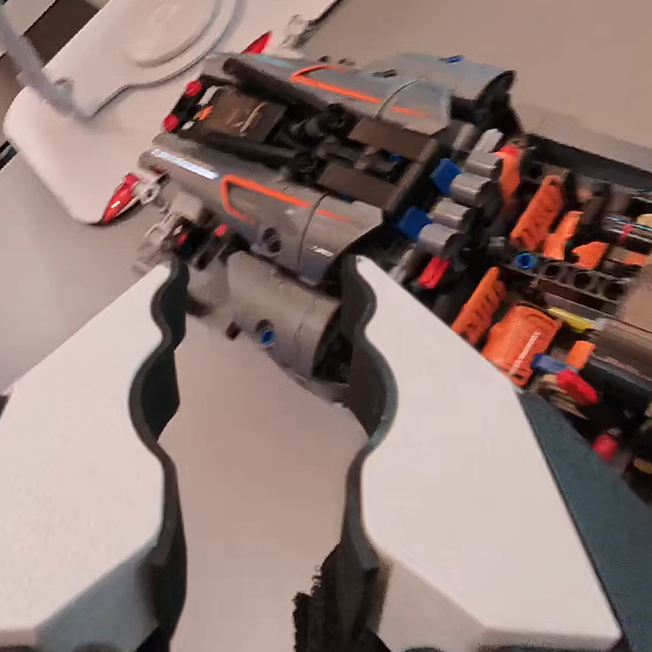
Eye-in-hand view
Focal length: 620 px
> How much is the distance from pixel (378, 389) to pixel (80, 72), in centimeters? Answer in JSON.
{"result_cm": 35.8}
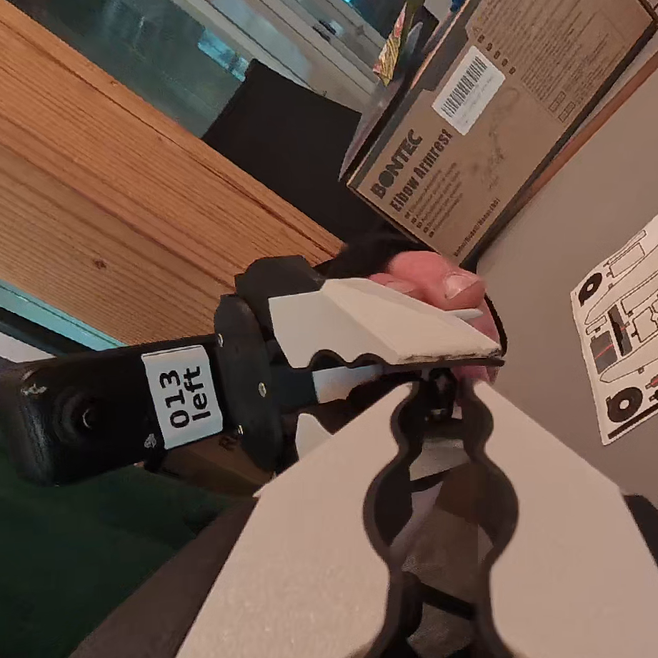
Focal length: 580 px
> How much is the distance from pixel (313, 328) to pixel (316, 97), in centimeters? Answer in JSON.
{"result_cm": 126.0}
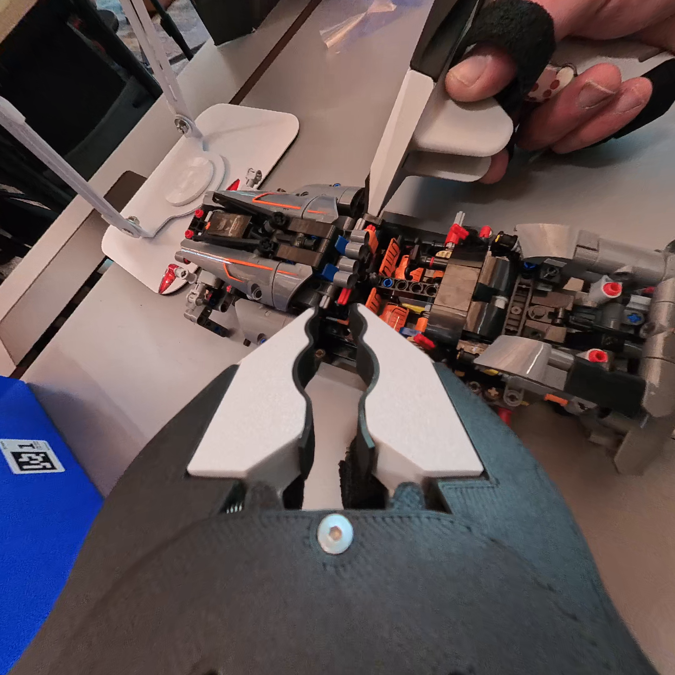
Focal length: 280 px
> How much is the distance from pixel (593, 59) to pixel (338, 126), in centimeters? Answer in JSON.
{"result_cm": 19.0}
